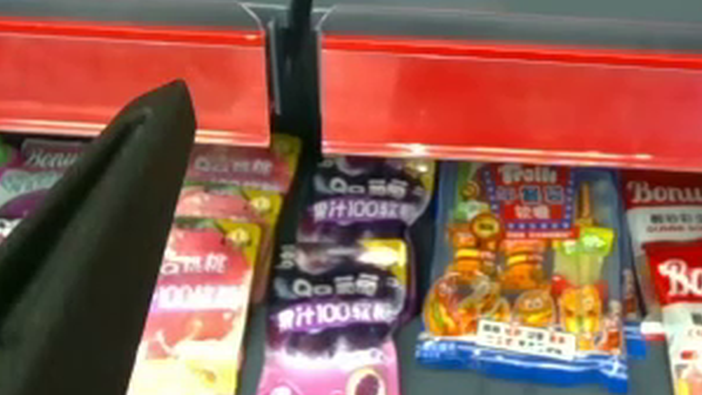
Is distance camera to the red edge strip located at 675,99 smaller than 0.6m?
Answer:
yes
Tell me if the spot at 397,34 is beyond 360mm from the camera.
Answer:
no
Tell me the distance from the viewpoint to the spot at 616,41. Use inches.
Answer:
9.2in
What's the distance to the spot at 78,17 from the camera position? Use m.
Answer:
0.260m
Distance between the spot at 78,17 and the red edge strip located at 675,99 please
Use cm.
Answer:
19.6cm
